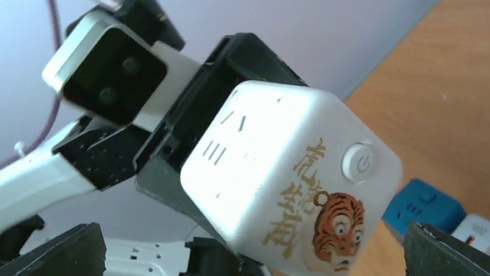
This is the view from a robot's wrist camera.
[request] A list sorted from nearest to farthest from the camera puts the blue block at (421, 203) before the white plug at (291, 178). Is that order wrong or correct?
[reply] wrong
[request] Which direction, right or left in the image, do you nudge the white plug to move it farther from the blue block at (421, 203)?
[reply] left
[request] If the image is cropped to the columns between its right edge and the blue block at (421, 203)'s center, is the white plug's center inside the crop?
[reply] no
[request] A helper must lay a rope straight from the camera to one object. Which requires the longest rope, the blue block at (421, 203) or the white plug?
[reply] the blue block
